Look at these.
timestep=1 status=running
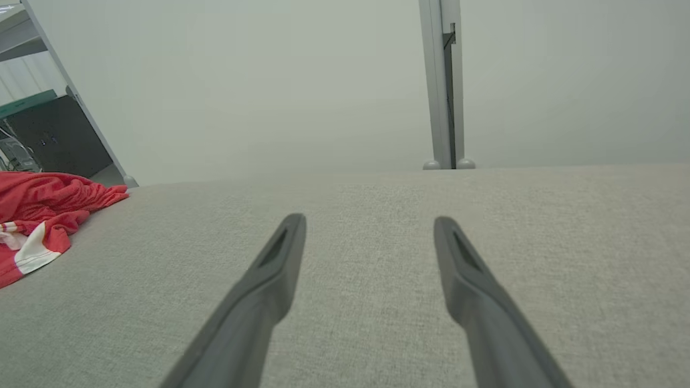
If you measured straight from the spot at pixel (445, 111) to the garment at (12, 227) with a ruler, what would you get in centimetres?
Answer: 68.8 centimeters
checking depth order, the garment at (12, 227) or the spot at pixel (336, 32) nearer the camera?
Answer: the garment at (12, 227)
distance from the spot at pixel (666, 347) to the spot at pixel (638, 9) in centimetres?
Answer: 53.7 centimeters
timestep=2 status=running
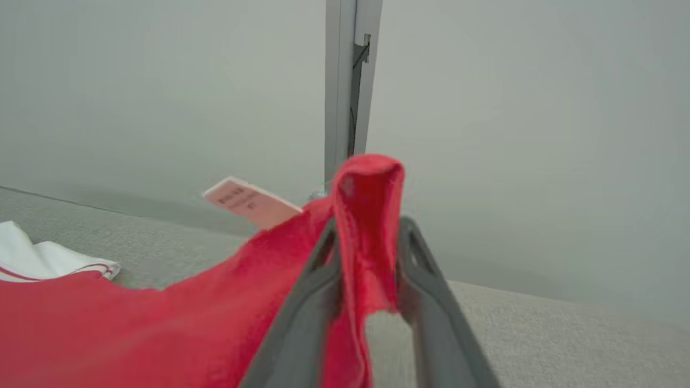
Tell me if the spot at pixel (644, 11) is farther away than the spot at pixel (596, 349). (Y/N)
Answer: Y
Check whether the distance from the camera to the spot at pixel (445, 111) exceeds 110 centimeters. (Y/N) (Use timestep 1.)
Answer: N
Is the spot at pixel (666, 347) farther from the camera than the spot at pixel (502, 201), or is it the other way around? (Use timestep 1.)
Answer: the spot at pixel (502, 201)
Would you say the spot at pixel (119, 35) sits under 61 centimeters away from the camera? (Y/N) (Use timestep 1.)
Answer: N
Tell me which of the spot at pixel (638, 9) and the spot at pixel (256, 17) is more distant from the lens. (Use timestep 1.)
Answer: the spot at pixel (256, 17)
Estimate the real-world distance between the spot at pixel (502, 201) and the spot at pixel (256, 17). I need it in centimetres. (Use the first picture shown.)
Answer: 60.8 centimeters
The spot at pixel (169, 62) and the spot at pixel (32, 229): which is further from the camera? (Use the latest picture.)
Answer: the spot at pixel (169, 62)
